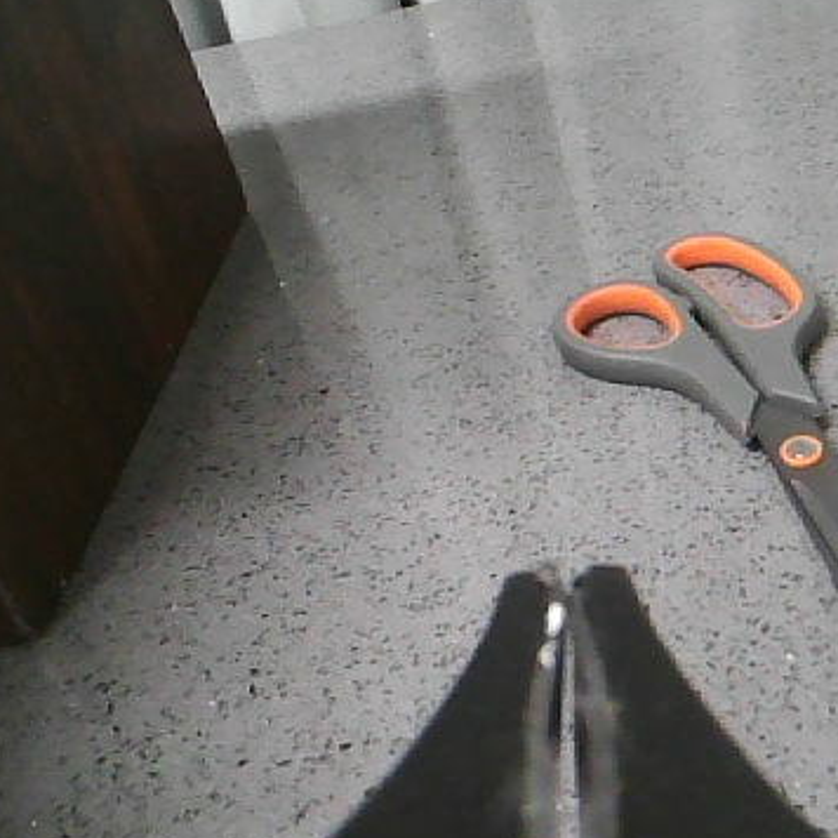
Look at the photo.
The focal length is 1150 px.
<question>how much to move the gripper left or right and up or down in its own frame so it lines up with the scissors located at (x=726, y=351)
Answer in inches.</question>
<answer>2.0 to the right, 2.1 down</answer>
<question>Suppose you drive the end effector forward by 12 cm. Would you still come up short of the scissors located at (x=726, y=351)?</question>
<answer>yep</answer>
